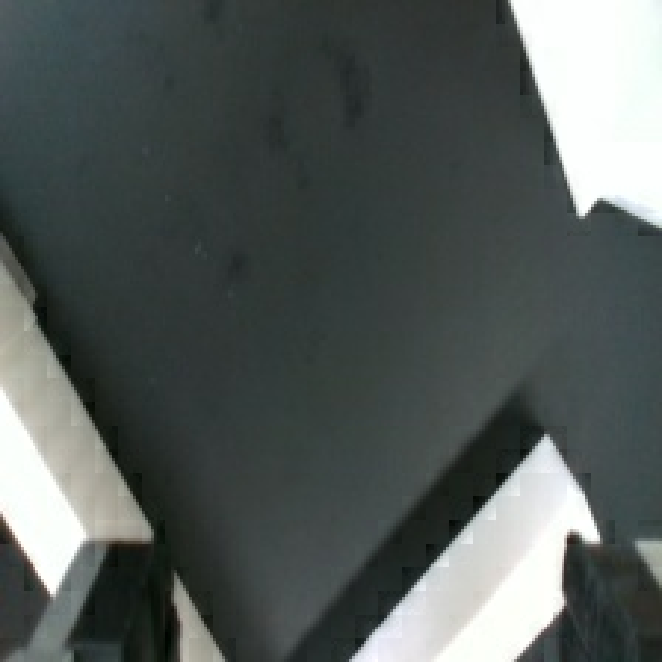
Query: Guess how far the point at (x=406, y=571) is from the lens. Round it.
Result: 0.21 m
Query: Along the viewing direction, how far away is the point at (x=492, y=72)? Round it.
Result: 0.18 m
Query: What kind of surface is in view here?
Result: It is a dark grey, mostly plain surface with a few faint smudges.
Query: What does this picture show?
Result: It shows a blurry close view of white, straight-edged pieces around a dark surface, with dark gripper tips at the bottom corners.
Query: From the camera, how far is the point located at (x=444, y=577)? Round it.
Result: 0.20 m
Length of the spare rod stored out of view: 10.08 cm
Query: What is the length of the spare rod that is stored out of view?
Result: 10.08 cm
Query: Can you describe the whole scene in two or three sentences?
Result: A dark, plain surface fills most of the view, with bright white pieces at the lower left, lower right and upper right. The two lower pieces are long and straight-edged, and dark gripper tips show at the bottom corners. The image is rather blurry, with a shadow beside the lower right piece.
